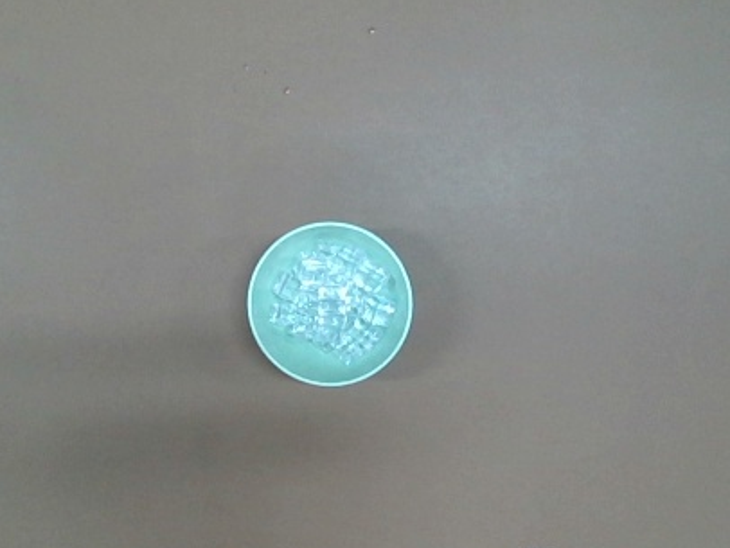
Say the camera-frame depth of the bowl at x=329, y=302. 60 cm
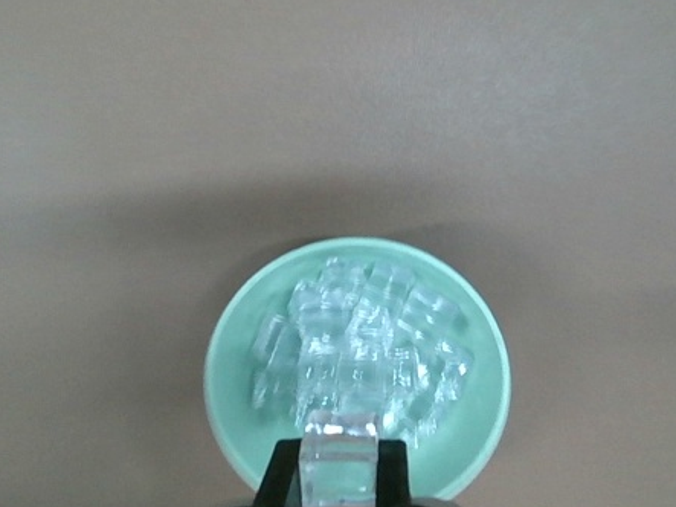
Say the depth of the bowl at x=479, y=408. 27 cm
